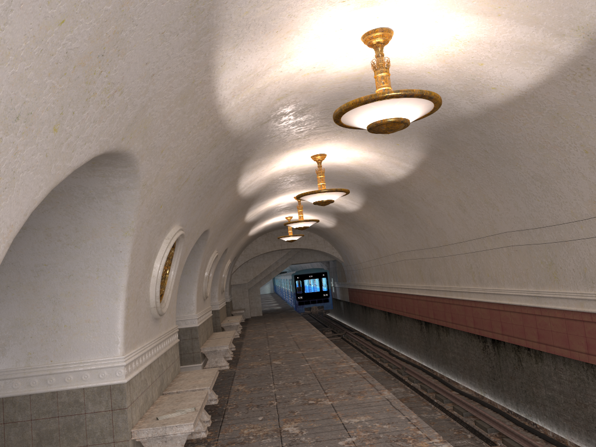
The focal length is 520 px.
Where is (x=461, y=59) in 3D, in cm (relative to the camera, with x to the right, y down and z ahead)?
(169, -169, 534)

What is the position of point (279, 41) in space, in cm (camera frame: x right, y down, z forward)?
(-16, -154, 437)

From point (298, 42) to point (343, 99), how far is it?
6.94 ft

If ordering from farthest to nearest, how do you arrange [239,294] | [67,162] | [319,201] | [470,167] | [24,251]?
[239,294]
[319,201]
[470,167]
[24,251]
[67,162]

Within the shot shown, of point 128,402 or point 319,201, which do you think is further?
point 319,201

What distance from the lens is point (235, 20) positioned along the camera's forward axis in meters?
3.59

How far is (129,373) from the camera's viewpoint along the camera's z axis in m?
5.19

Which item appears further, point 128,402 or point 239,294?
point 239,294

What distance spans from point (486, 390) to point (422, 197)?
4.08 metres

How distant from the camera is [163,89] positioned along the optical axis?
11.9 feet

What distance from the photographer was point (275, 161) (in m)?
9.11

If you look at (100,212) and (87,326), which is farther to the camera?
(87,326)

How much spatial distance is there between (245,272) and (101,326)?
19.5 metres

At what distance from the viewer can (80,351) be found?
502cm

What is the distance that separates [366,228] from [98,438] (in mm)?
12066

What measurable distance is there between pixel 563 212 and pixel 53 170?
20.1 ft

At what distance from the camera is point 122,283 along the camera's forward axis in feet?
16.5

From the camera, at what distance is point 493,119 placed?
6325 mm

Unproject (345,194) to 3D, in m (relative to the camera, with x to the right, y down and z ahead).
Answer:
(0.89, -0.55, 9.63)

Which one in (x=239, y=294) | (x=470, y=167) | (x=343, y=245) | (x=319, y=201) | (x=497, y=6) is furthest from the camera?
(x=239, y=294)

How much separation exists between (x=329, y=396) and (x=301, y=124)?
13.2 ft

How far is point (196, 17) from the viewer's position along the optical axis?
319 centimetres

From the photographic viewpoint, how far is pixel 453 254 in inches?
425
